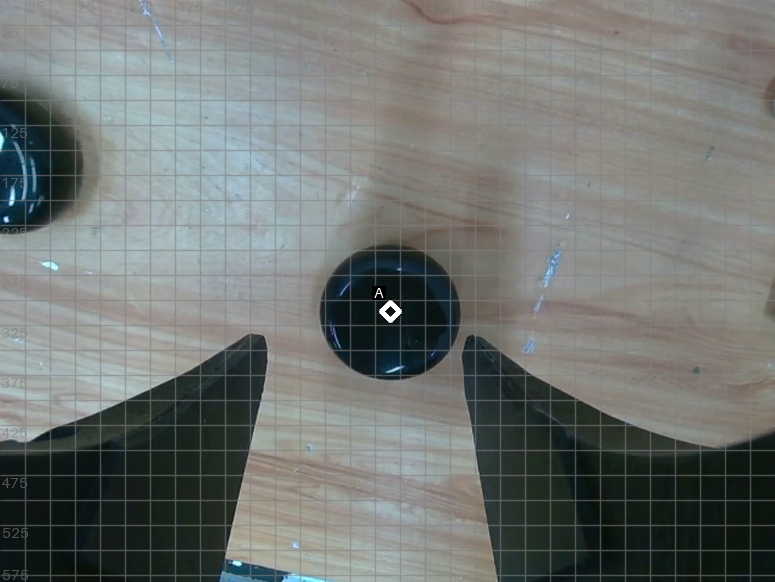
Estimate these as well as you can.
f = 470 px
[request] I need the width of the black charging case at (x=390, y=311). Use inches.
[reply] roughly 1.9 inches
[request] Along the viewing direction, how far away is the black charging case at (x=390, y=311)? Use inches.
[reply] roughly 6.3 inches
